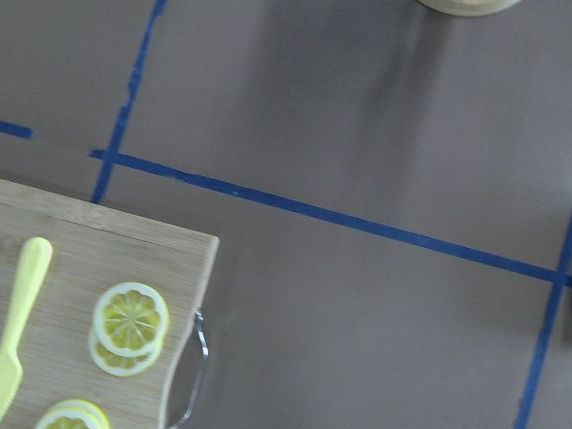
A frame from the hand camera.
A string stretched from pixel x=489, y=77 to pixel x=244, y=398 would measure fourteen inches.
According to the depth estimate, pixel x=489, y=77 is fifteen inches from the camera.
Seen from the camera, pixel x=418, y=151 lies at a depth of fifteen inches.
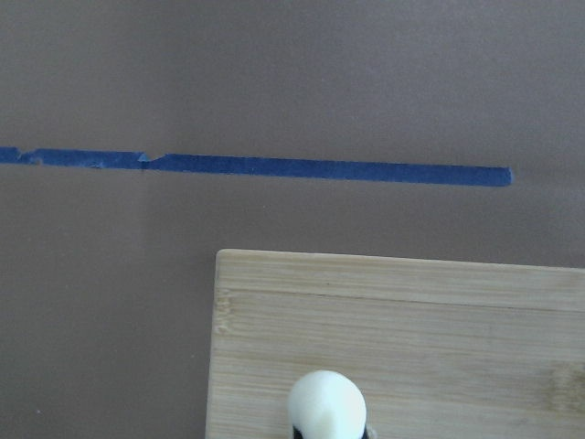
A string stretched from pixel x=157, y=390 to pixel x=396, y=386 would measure five inches.
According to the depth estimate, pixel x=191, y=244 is nine inches from the camera.
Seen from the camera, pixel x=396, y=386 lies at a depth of eight inches.
